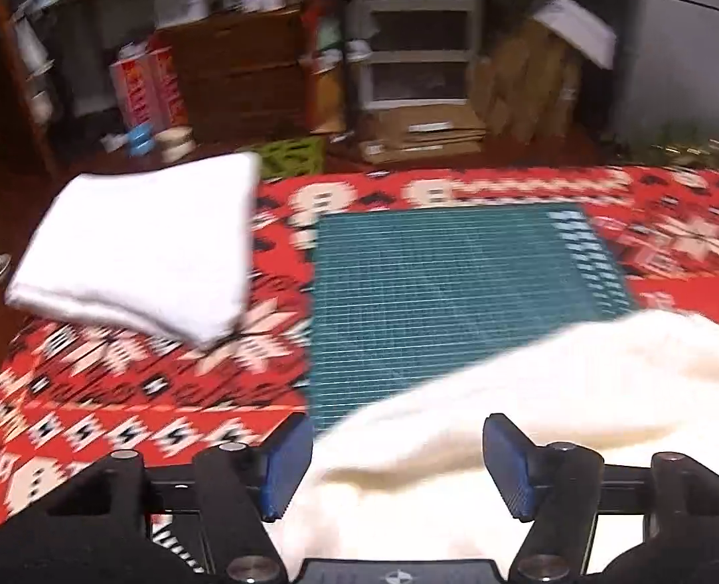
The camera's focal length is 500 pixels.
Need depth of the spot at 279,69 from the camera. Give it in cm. 162.1 cm
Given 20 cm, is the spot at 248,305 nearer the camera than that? No
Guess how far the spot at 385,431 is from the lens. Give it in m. 0.314 m
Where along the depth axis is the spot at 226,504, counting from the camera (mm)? 76 mm
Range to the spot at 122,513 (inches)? 2.8 in
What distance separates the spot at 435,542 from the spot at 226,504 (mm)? 234 mm
